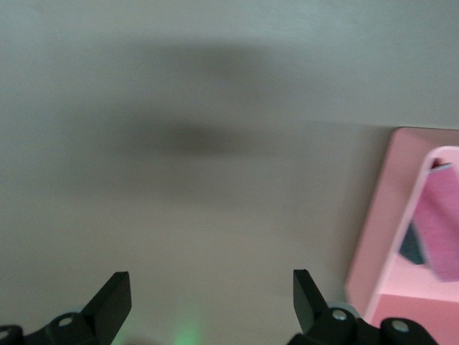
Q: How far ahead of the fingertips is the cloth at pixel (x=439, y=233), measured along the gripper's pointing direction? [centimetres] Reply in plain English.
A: Depth-wise, along the approach, the cloth at pixel (x=439, y=233) lies in front of the fingers by 19.8 centimetres.
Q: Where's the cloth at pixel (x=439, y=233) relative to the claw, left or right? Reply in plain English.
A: The side of the gripper that the cloth at pixel (x=439, y=233) is on is the right.
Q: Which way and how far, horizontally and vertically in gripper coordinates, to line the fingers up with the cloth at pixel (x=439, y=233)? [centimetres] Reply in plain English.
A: In the end effector's frame, pointing the fingers straight at the cloth at pixel (x=439, y=233) calls for a shift of 29.1 centimetres right and 4.3 centimetres down.
